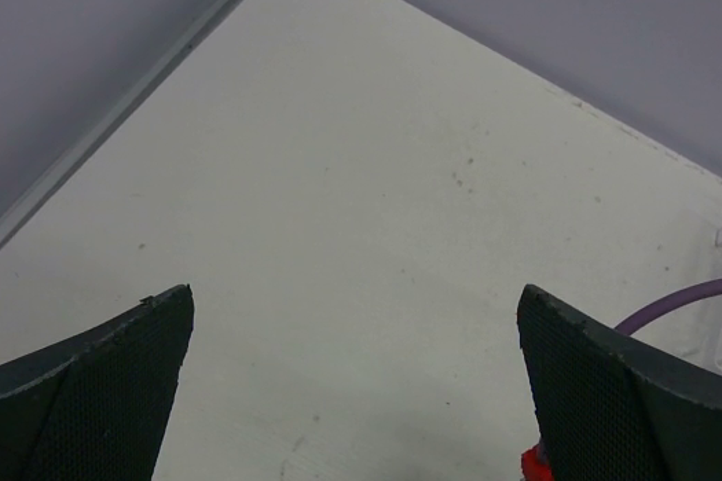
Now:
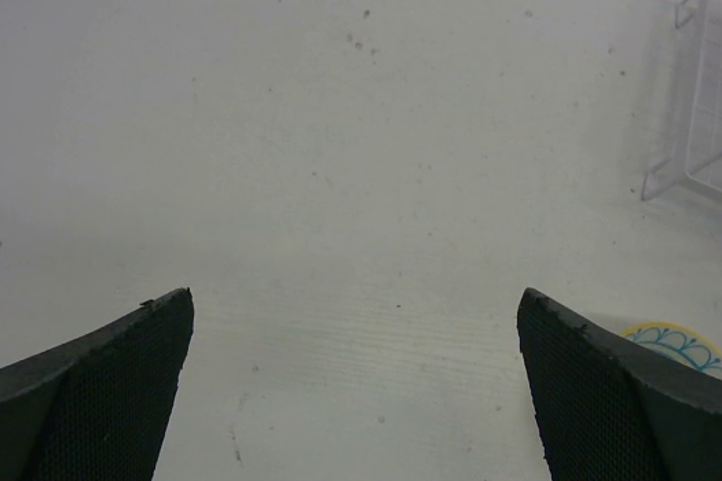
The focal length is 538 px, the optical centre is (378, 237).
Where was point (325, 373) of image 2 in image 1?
[373, 441]
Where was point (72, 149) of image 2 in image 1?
[219, 192]
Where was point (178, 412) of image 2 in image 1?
[241, 435]
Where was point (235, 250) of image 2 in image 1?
[325, 313]
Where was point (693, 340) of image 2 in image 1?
out of view
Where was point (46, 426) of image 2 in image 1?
on the gripper
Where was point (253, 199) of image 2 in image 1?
[349, 276]
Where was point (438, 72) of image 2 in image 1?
[517, 222]
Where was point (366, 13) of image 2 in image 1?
[470, 161]
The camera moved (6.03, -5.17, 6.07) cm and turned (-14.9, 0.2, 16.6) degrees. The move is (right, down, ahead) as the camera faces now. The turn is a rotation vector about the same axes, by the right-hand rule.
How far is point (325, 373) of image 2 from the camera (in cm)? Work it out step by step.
In image 1: (373, 441)
Lens distortion: small
Without the rotation = (373, 441) rotated by (14.9, -0.2, -16.6) degrees = (407, 288)
Disparity in y = 288 − 373 = -85 px
Pixels from centre = 288 − 237 = 51 px
Depth = (focal length × move down − pixels from centre × move ahead) / disparity = (538 × (-5.17) − 51 × 6.07) / (-85) = (-2781.46 − 309.57) / (-85) = -3091.03 / (-85) = 36.4 cm
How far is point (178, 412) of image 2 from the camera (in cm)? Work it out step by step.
In image 1: (241, 435)
Lens distortion: small
Without the rotation = (241, 435) rotated by (14.9, -0.2, -16.6) degrees = (287, 317)
Disparity in x = 287 − 178 = 109 px
Pixels from centre = 287 − 378 = -91 px
Depth = (focal length × move right − pixels from centre × move ahead) / disparity = (538 × 6.03 − (-91) × 6.07) / 109 = (3244.14 − (-552.37)) / 109 = 3796.51 / 109 = 34.8 cm
